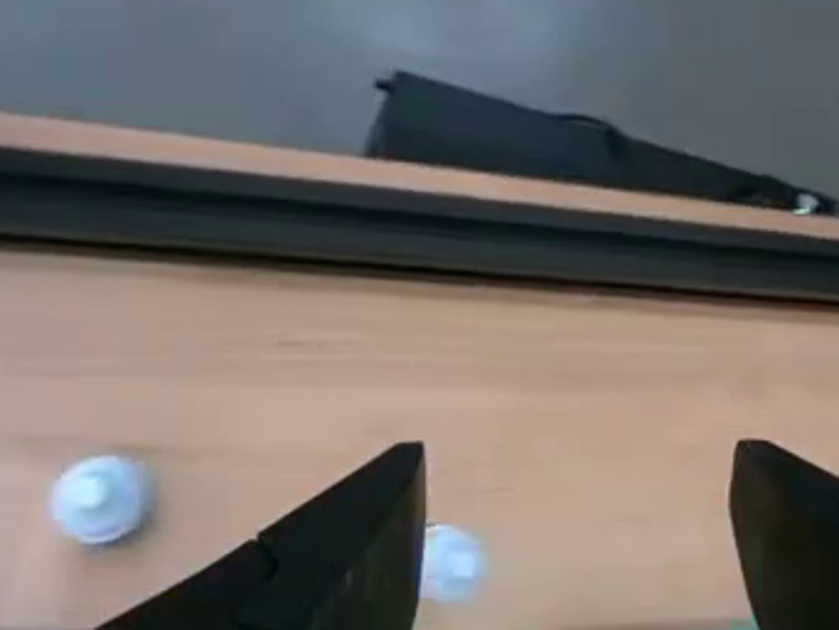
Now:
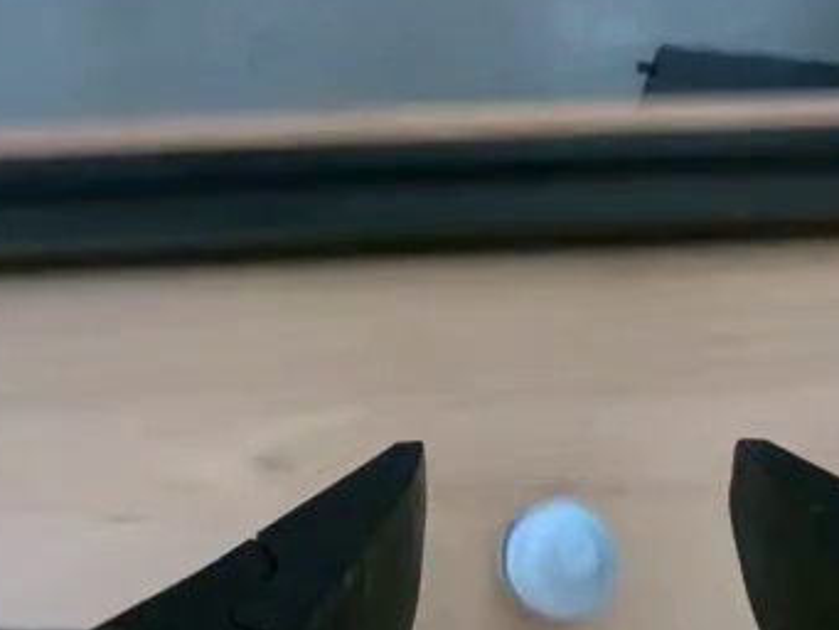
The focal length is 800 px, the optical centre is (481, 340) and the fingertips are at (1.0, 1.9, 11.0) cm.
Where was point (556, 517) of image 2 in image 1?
[104, 470]
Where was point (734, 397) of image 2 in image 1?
[297, 390]
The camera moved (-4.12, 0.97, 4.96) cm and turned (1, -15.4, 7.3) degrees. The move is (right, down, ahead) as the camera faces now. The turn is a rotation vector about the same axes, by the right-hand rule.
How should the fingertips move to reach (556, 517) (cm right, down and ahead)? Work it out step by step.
In image 1: (104, 470)
Lens distortion: small
Without the rotation = (104, 470) rotated by (-1, 15.4, -7.3) degrees = (359, 504)
Disparity in x = 359 - 556 = -197 px
Pixels from centre = 359 - 481 = -122 px
Depth = (focal length * move right - pixels from centre * move ahead) / disparity = (800 * (-4.12) - (-122) * 4.96) / (-197) = (-3296 - (-605.12)) / (-197) = -2690.88 / (-197) = 13.7 cm
Right of the camera = (x - centre x) * depth / focal length = (556 - 481) * 13.7 / 800 = 1.3 cm
Down from the camera = (y - centre y) * depth / focal length = (517 - 340) * 13.7 / 800 = 3.0 cm
Offset = (right, down, depth) - fingertips = (1.3, 3.0, 13.7) - (1.0, 1.9, 11.0) = (0.3, 1.1, 2.7) cm
Between the fingers? no
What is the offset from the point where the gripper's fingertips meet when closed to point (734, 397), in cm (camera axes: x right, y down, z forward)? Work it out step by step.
In image 1: (297, 390)
Lens distortion: small
Without the rotation = (297, 390) rotated by (-1, 15.4, -7.3) degrees = (523, 412)
Disparity in x = 523 - 734 = -211 px
Pixels from centre = 523 - 481 = 42 px
Depth = (focal length * move right - pixels from centre * move ahead) / disparity = (800 * (-4.12) - 42 * 4.96) / (-211) = (-3296 - 208.32) / (-211) = -3504.32 / (-211) = 16.6 cm
Right of the camera = (x - centre x) * depth / focal length = (734 - 481) * 16.6 / 800 = 5.2 cm
Down from the camera = (y - centre y) * depth / focal length = (397 - 340) * 16.6 / 800 = 1.2 cm
Offset = (right, down, depth) - fingertips = (5.2, 1.2, 16.6) - (1.0, 1.9, 11.0) = (4.2, -0.7, 5.6) cm
Between the fingers? no
